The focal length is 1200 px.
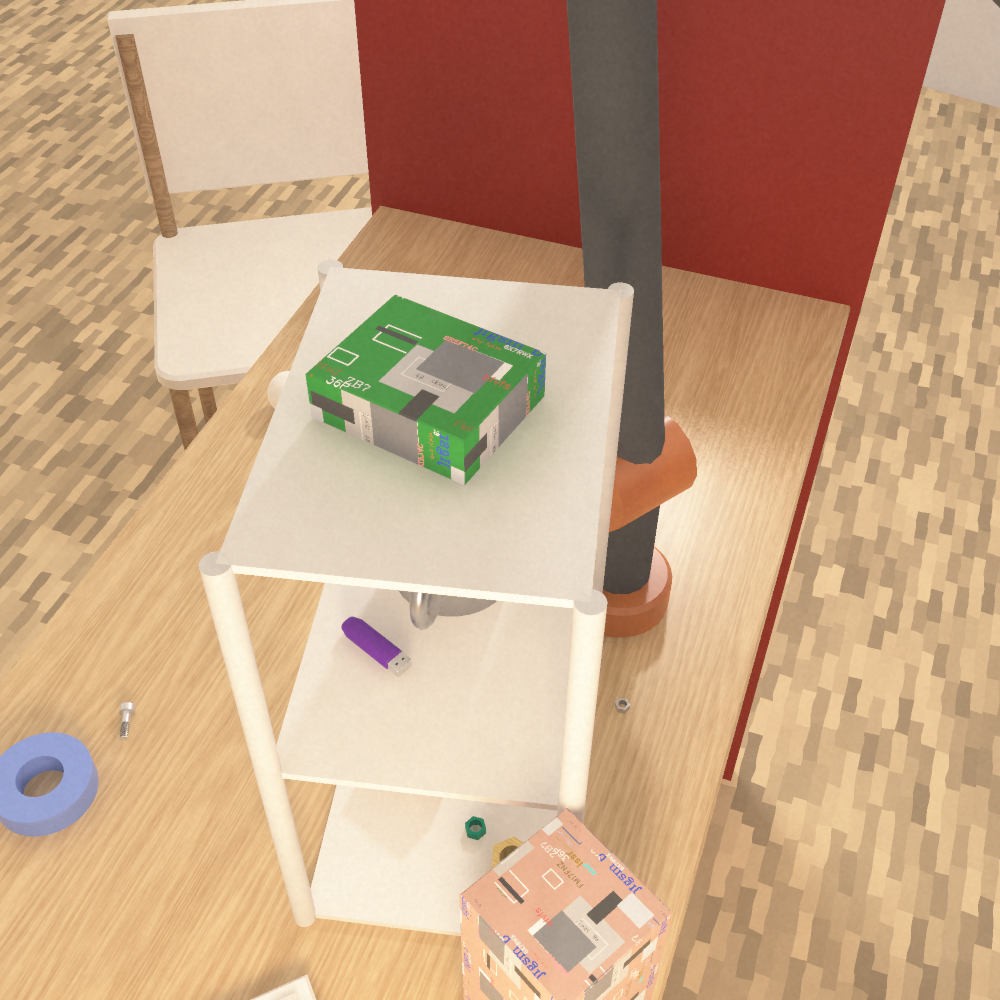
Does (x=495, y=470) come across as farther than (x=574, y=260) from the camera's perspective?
No

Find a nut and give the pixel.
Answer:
(475, 822)

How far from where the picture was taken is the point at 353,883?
778 mm

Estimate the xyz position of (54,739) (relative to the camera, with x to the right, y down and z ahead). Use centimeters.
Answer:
(-31.1, 16.7, 83.6)

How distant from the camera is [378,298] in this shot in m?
0.650

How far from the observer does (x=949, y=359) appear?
8.515 feet

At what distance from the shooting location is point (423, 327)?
0.586 meters

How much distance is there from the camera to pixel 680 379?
1.136 metres

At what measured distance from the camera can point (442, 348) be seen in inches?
22.64

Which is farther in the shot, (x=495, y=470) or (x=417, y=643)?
(x=417, y=643)

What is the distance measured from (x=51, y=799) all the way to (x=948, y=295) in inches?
96.72

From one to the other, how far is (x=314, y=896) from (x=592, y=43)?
0.544 m

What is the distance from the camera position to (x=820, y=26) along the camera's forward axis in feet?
3.404

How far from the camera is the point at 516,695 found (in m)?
0.676

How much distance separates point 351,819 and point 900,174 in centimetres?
278.5

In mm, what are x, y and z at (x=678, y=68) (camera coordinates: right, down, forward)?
(165, -400, 1109)

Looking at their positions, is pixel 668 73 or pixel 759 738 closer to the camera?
pixel 668 73

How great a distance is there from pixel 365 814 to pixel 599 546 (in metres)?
0.242
